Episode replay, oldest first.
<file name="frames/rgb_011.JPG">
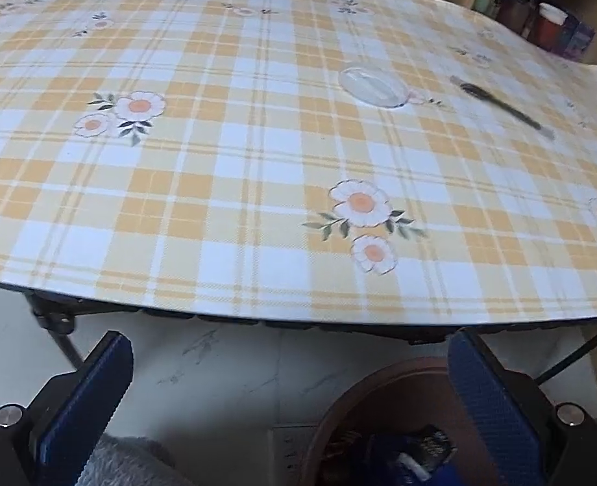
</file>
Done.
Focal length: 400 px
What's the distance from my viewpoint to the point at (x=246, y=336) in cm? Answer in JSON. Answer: {"answer_cm": 70.0}
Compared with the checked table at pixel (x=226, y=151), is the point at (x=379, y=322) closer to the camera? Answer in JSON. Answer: {"answer": true}
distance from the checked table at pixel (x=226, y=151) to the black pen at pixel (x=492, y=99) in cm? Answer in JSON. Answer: {"answer_cm": 31.8}
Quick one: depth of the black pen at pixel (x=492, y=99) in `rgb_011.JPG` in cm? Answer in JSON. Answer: {"answer_cm": 39.2}
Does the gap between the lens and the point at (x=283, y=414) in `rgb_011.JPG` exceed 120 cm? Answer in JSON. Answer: {"answer": false}
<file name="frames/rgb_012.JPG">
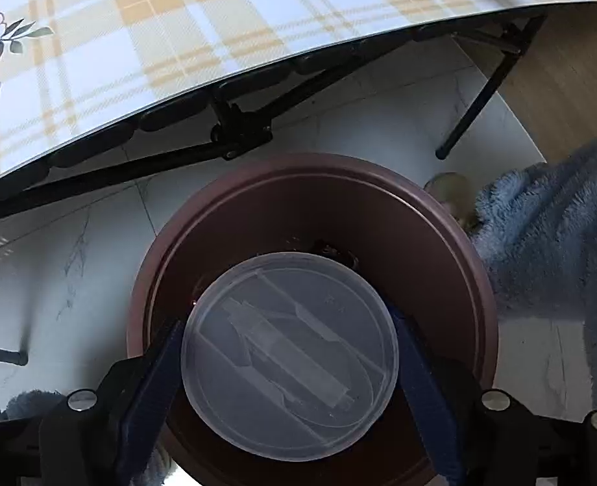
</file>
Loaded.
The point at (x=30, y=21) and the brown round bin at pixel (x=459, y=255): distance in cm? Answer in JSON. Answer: {"answer_cm": 30.6}
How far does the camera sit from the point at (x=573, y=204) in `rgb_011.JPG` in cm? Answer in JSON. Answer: {"answer_cm": 30.4}
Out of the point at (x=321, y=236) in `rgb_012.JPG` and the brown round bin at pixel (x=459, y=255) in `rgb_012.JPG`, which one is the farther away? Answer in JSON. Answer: {"answer": "point at (x=321, y=236) in `rgb_012.JPG`"}
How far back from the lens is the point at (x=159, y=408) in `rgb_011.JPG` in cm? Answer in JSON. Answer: {"answer_cm": 58.6}
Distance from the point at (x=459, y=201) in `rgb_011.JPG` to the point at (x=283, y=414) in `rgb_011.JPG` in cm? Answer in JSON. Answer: {"answer_cm": 49.7}
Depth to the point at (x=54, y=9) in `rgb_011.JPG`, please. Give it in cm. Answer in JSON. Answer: {"answer_cm": 35.6}
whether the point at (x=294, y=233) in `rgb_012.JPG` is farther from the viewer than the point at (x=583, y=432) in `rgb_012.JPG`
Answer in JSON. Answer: {"answer": true}
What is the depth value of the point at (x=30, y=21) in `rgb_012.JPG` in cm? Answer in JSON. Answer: {"answer_cm": 12.0}
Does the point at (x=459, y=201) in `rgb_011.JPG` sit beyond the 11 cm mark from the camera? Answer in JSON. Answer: {"answer": true}
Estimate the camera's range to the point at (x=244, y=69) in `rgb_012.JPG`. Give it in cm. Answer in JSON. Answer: {"answer_cm": 12.3}
